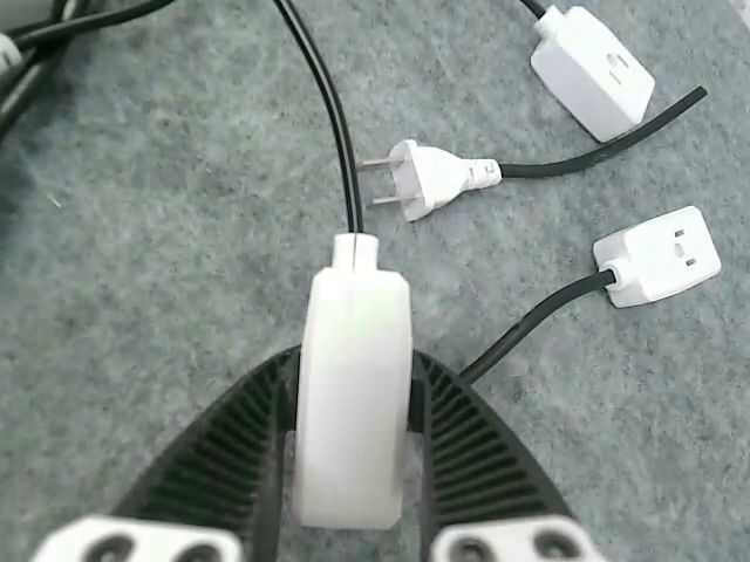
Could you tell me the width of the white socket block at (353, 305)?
0.024 meters.
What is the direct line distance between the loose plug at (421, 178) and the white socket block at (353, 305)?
0.060 meters.
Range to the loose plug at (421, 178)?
0.163 meters.
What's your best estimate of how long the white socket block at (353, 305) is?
0.065 meters.
